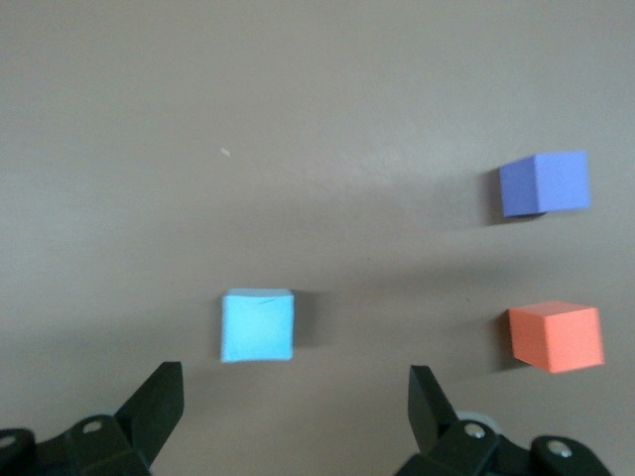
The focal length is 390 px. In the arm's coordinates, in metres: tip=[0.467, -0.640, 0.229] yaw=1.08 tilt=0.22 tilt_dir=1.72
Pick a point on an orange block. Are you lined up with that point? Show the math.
Orange block: at (557, 334)
Going straight down, the gripper lands at: (275, 324)
Error right in the picture ≈ 0.258 m
Error up in the picture ≈ -0.021 m
Picture right, in the arm's axes = (cos(yaw), sin(yaw)) = (cos(1.08), sin(1.08)) = (0.471, 0.882)
Picture up, in the arm's axes = (-sin(yaw), cos(yaw)) = (-0.882, 0.471)
Move = error right × picture right + error up × picture up = 0.258 × (0.471, 0.882) + (-0.021) × (-0.882, 0.471) = (0.140, 0.218) m
Target = tip + move = (0.467, -0.640) + (0.140, 0.218) = (0.607, -0.422) m
Distance to move = √(0.140² + 0.218²) = 0.259 m
Lined up (within 0.02 m)? 0.259 ≥ 0.02, so no
